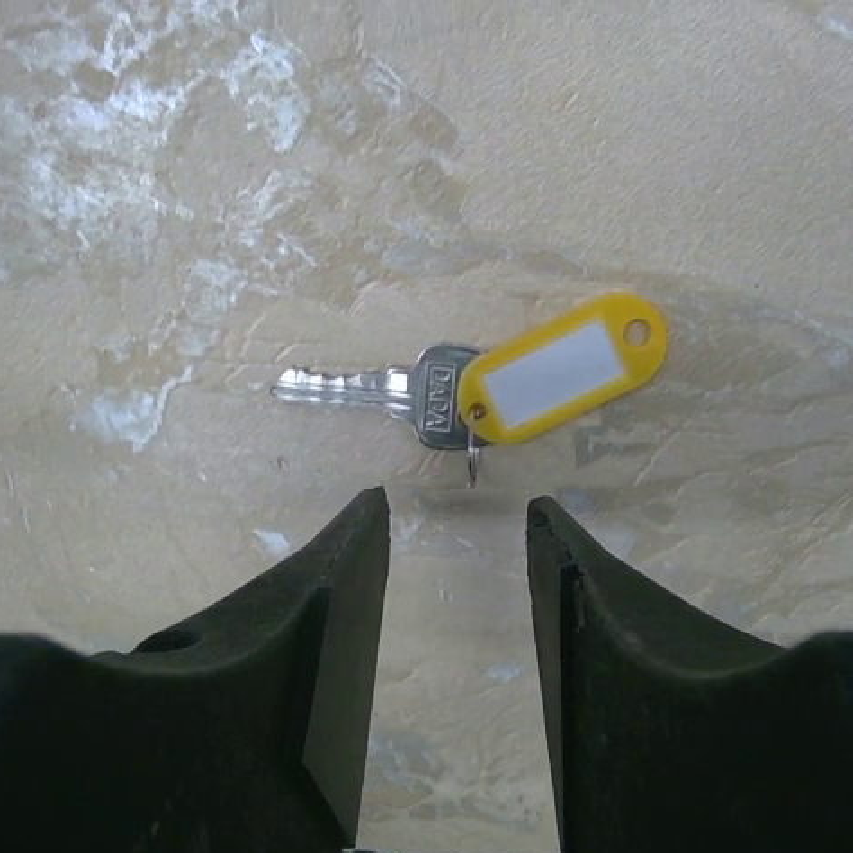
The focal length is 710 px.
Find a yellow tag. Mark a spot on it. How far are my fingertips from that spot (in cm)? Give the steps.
Where the fingertips would meet: at (456, 516), depth ~ 15.0 cm
Yellow tag: at (603, 350), depth ~ 15.7 cm
Ahead = object depth - fingertip depth = 15.7 - 15.0 = 0.7 cm
Right of the fingertips ~ 3.3 cm
Down from the fingertips ~ -3.6 cm
Straight-line distance = sqrt(ahead**2 + right**2 + down**2) = sqrt(0.7**2 + 3.3**2 + (-3.6)**2) = 4.9 cm
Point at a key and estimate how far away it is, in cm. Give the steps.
Position in the image: (420, 395)
Edges: (279, 376), (456, 398)
Span in the image = sqrt((456 - 279)**2 + (398 - 376)**2) = 178 px
True span ~ 4.1 cm
Depth = focal length * true span / span in the image = 710 * 4.1 / 178 = 16.4 cm
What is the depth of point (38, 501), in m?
0.18
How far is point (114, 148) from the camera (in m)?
0.15
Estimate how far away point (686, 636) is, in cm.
7.8
